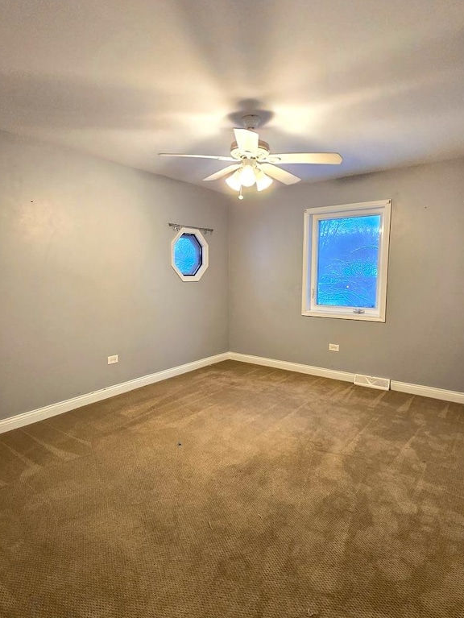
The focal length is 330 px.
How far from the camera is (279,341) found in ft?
15.1

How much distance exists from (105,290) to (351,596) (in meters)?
3.06

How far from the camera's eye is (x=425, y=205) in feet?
11.3

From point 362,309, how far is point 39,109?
3.66 metres

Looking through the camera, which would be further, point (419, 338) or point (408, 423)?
point (419, 338)

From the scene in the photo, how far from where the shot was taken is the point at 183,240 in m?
4.27

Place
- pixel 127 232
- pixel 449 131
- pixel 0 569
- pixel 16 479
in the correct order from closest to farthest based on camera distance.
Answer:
pixel 0 569
pixel 16 479
pixel 449 131
pixel 127 232

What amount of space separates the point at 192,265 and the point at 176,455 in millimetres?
2618

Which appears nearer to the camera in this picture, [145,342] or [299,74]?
[299,74]

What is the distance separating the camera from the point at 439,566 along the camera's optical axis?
1526mm

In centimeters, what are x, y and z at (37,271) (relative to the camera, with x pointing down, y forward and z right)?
(-33, 292, -173)

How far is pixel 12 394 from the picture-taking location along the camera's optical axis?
111 inches

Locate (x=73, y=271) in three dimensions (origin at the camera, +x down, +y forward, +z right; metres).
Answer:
(-0.36, 3.16, -1.52)

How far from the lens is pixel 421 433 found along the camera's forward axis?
2.79 meters

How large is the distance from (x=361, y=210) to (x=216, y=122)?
2156mm

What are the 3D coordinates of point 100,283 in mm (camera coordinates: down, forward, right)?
(-266, 3378, -1352)

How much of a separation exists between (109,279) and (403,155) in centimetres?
317

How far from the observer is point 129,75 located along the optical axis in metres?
1.87

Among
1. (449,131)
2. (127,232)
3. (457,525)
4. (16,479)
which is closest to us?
(457,525)

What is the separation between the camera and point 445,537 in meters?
1.69

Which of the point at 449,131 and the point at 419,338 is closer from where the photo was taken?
the point at 449,131

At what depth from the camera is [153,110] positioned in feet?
7.51

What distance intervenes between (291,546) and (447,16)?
254 cm
